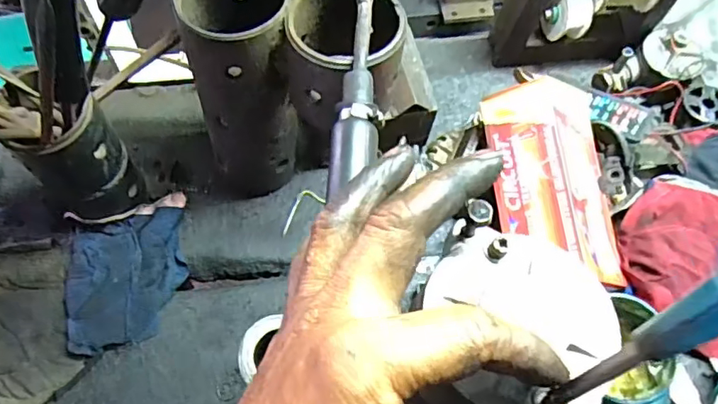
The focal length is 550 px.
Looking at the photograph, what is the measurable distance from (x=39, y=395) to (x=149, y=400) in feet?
0.33

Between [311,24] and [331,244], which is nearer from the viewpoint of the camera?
[331,244]

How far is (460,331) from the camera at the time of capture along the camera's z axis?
0.18m

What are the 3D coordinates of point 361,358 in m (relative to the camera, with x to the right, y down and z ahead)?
(0.000, 0.048, 0.168)

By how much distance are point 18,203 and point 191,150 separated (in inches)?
7.87

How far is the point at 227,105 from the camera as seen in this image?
1.528ft

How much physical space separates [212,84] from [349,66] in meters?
0.13

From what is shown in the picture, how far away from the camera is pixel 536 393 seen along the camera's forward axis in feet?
0.70

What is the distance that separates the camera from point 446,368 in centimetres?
17.4

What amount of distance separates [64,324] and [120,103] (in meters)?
0.27

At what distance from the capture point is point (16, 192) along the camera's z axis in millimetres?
583

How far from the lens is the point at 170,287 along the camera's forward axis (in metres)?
0.54

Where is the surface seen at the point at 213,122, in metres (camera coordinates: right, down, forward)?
(-0.136, -0.073, 0.507)

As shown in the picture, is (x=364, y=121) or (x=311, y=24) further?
(x=311, y=24)

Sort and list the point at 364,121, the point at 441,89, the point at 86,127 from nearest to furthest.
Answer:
the point at 364,121, the point at 86,127, the point at 441,89

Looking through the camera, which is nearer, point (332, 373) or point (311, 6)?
point (332, 373)

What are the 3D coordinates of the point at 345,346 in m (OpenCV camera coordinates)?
(-0.005, 0.045, 0.170)

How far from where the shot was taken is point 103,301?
51.2cm

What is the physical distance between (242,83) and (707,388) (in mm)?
498

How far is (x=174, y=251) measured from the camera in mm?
553

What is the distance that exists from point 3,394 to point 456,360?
487mm

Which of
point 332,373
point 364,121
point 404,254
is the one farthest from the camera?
point 364,121

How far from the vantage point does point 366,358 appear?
0.17 meters
